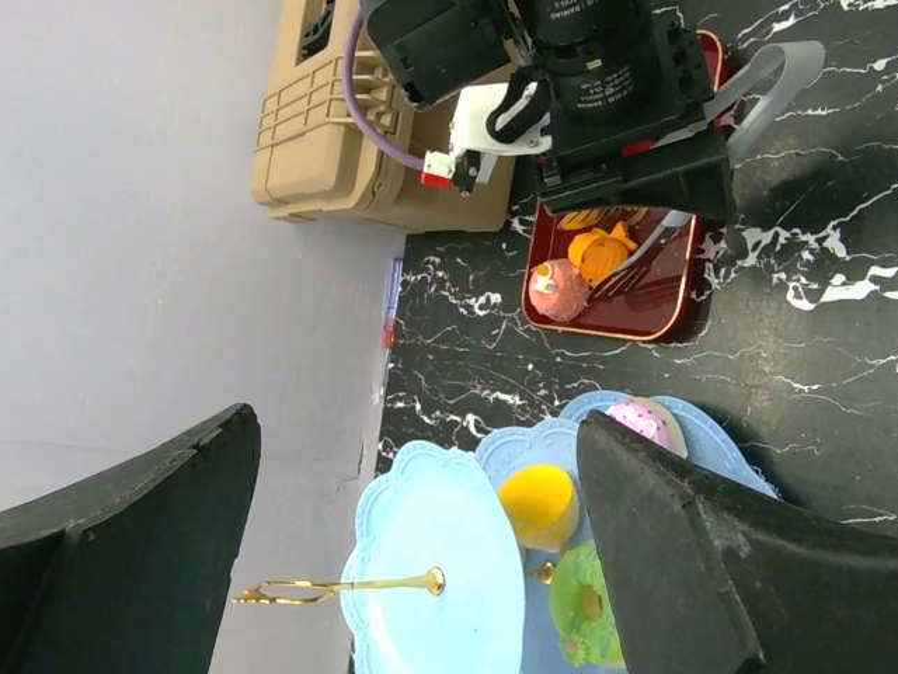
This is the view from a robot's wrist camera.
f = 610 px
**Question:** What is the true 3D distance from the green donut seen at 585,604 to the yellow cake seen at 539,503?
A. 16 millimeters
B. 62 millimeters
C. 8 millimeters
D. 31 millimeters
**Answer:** B

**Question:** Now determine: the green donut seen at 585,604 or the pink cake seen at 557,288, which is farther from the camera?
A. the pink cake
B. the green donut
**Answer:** A

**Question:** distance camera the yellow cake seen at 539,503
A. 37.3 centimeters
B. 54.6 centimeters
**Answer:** A

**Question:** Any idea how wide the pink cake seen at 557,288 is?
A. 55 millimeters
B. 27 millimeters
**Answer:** A

